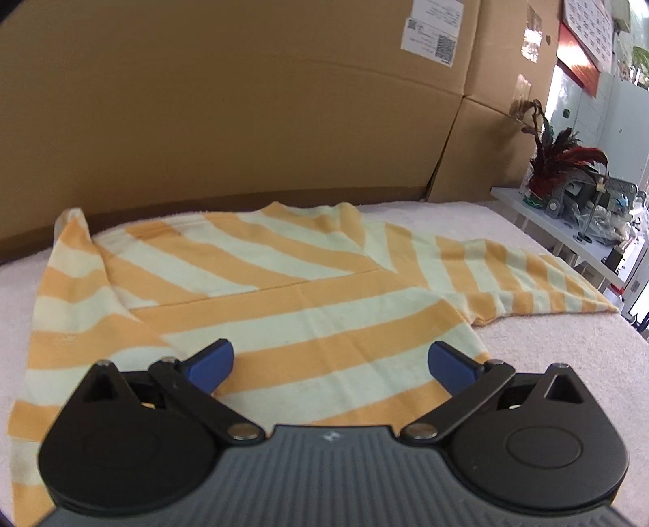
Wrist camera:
[INFO] 3D distance between the point at (105, 160) and the orange-and-cream striped shirt at pixel (283, 292): 198 millimetres.
[INFO] the white label at pixel (432, 34) camera depth: 242 millimetres.
[INFO] camera depth of the orange-and-cream striped shirt at pixel (283, 292): 198 millimetres.
[INFO] the point at (166, 126) ↔ the white label at pixel (432, 34) distance: 283 millimetres.
[INFO] Distance (the point at (366, 178), the point at (140, 242)): 251 millimetres.
[INFO] the point at (105, 160) z-depth: 195 millimetres.
[INFO] more distant: the point at (413, 341) or the point at (166, 126): The point at (166, 126).
